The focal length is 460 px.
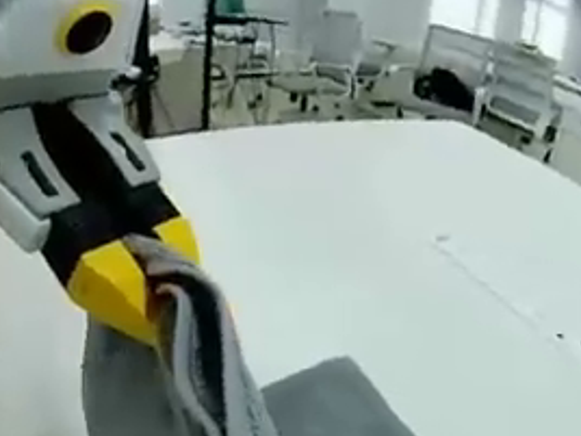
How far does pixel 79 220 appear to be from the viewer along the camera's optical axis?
173mm

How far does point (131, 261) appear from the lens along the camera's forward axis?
17.7 centimetres

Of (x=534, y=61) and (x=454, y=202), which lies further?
(x=534, y=61)

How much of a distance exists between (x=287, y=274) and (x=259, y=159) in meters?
0.335

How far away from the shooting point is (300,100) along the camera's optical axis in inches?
130.80

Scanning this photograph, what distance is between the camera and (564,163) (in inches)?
97.40

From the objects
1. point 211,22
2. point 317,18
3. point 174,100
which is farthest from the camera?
point 317,18

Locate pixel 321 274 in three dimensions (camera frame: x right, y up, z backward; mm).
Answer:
(33, -58, -480)

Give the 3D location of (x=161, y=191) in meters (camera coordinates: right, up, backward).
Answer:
(-0.062, 0.014, -0.220)

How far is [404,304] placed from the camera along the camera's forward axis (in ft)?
1.465

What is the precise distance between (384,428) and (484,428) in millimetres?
92

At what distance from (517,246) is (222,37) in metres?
2.190

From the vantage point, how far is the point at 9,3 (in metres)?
0.150

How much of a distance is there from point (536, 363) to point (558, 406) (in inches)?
2.16

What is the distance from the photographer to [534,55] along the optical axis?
8.259 ft

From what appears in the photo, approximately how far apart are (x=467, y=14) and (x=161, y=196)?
6.163 m

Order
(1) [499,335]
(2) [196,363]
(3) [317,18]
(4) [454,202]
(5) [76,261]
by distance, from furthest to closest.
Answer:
(3) [317,18] → (4) [454,202] → (1) [499,335] → (5) [76,261] → (2) [196,363]

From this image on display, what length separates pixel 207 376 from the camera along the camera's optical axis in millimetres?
131

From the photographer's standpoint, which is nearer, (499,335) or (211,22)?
(499,335)

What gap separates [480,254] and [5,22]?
0.557m

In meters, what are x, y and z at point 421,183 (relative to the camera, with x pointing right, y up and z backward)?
(0.218, 0.064, -0.752)

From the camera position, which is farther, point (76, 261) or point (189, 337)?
point (76, 261)

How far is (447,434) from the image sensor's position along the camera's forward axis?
307 millimetres
